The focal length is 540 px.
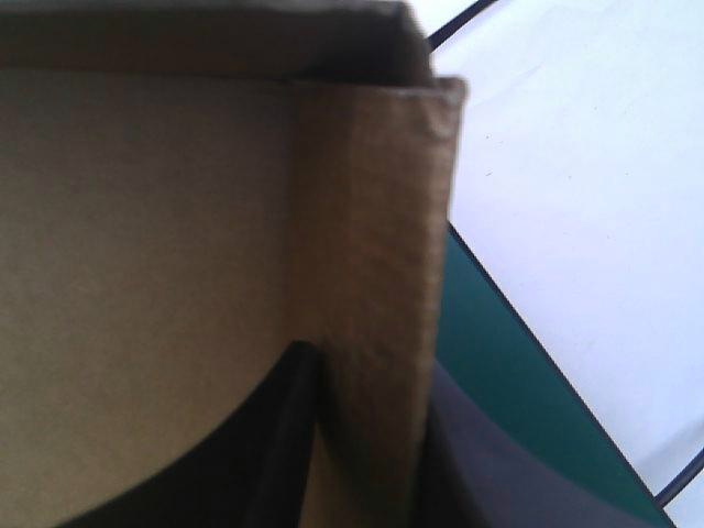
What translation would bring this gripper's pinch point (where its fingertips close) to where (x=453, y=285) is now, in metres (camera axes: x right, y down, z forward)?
(0.041, -0.013, 0.103)

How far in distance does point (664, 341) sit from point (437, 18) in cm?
22.9

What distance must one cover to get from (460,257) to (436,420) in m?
0.14

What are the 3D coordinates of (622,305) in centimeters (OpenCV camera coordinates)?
(15.8, 3.9, 31.9)

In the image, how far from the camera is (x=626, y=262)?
31.6cm

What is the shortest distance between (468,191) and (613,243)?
9.0cm

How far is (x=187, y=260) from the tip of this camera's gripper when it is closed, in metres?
0.06

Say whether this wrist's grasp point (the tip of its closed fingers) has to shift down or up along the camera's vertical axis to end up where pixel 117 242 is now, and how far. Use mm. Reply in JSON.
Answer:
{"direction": "up", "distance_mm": 31}

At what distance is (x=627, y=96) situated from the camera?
0.30 m

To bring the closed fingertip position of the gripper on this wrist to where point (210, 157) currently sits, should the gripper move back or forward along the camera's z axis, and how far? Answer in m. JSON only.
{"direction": "forward", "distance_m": 0.024}

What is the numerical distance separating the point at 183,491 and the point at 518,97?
280 mm

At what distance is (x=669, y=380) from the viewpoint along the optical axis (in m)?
0.33

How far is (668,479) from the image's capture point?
335mm

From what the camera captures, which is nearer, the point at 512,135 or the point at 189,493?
the point at 189,493

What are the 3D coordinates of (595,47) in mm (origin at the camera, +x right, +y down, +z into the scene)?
(133, -104, 298)

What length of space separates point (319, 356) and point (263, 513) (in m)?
0.06

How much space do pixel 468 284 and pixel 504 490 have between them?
0.528 feet

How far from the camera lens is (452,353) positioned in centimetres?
22.8

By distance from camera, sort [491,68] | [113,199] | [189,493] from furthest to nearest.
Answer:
[491,68] > [113,199] > [189,493]

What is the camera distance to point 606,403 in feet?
1.07

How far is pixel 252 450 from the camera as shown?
76mm

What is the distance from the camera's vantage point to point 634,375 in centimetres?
32.6

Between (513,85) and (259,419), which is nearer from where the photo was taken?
(259,419)

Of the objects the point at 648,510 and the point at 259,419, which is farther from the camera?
the point at 648,510

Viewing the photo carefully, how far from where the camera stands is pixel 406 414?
0.09 metres

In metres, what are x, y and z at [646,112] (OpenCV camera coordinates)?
(0.164, -0.070, 0.305)

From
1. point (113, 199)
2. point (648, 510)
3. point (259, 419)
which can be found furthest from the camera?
point (648, 510)
